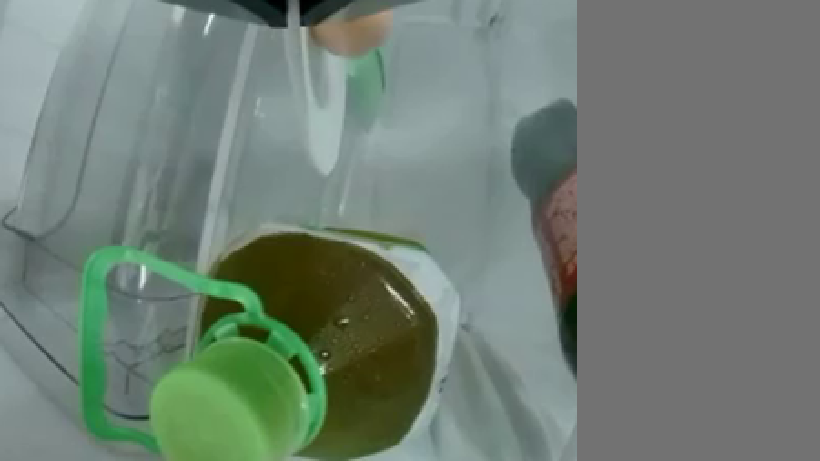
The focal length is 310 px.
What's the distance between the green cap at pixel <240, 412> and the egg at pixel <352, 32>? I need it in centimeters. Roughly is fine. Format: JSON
{"value_cm": 13}
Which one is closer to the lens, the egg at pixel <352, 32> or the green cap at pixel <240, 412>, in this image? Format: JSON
{"value": "green cap"}
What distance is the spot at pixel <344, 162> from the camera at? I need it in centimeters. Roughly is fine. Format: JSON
{"value_cm": 34}
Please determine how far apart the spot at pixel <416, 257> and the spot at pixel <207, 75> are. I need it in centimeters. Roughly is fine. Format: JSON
{"value_cm": 12}
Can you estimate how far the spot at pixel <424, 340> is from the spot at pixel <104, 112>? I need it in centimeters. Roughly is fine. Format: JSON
{"value_cm": 18}
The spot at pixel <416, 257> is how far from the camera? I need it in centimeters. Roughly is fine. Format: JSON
{"value_cm": 11}
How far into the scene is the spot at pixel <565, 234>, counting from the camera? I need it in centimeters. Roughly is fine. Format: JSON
{"value_cm": 14}
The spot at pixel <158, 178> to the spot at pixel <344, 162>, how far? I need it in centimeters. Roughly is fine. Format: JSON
{"value_cm": 24}
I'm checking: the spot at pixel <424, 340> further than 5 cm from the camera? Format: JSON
{"value": true}
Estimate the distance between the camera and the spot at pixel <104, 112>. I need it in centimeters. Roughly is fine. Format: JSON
{"value_cm": 14}
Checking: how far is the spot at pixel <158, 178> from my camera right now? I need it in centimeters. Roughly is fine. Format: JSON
{"value_cm": 14}
